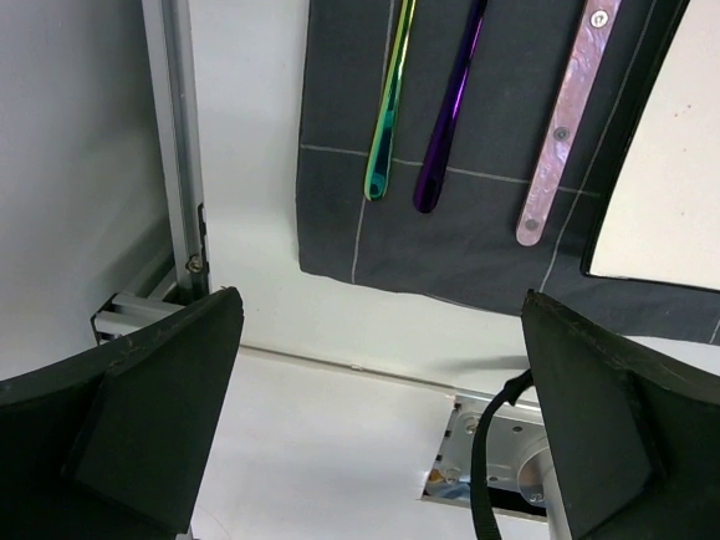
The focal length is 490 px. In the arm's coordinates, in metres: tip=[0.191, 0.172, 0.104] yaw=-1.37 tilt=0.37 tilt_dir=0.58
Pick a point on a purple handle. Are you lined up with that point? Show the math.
Purple handle: at (432, 172)
Where the gripper would land: (416, 178)
Error right in the image ≈ 0.008 m
Error up in the image ≈ 0.004 m
Image right, in the arm's axes = (cos(yaw), sin(yaw)) = (cos(-1.37), sin(-1.37)) = (0.199, -0.980)
Image up, in the arm's axes = (-sin(yaw), cos(yaw)) = (0.980, 0.199)
Move = error right × image right + error up × image up = 0.008 × (0.199, -0.980) + 0.004 × (0.980, 0.199) = (0.006, -0.007) m
New position = tip + move = (0.191, 0.172) + (0.006, -0.007) = (0.197, 0.165) m
Distance to move = √(0.006² + (-0.007)²) = 0.009 m
Lined up (within 0.02 m)? 0.009 < 0.02, so yes
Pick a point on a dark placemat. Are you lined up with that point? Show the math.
Dark placemat: at (456, 254)
Where the gripper would land: (416, 178)
Error right in the image ≈ 0.021 m
Error up in the image ≈ -0.041 m
Image right, in the arm's axes = (cos(yaw), sin(yaw)) = (cos(-1.37), sin(-1.37)) = (0.199, -0.980)
Image up, in the arm's axes = (-sin(yaw), cos(yaw)) = (0.980, 0.199)
Move = error right × image right + error up × image up = 0.021 × (0.199, -0.980) + (-0.041) × (0.980, 0.199) = (-0.036, -0.029) m
New position = tip + move = (0.191, 0.172) + (-0.036, -0.029) = (0.155, 0.143) m
Distance to move = √((-0.036)² + (-0.029)²) = 0.046 m
Lined up (within 0.02 m)? 0.046 ≥ 0.02, so no
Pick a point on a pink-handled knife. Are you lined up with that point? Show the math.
Pink-handled knife: at (565, 122)
Where the gripper would land: (416, 178)
Error right in the image ≈ 0.063 m
Error up in the image ≈ 0.031 m
Image right, in the arm's axes = (cos(yaw), sin(yaw)) = (cos(-1.37), sin(-1.37)) = (0.199, -0.980)
Image up, in the arm's axes = (-sin(yaw), cos(yaw)) = (0.980, 0.199)
Move = error right × image right + error up × image up = 0.063 × (0.199, -0.980) + 0.031 × (0.980, 0.199) = (0.043, -0.056) m
New position = tip + move = (0.191, 0.172) + (0.043, -0.056) = (0.234, 0.116) m
Distance to move = √(0.043² + (-0.056)²) = 0.071 m
Lined up (within 0.02 m)? 0.071 ≥ 0.02, so no
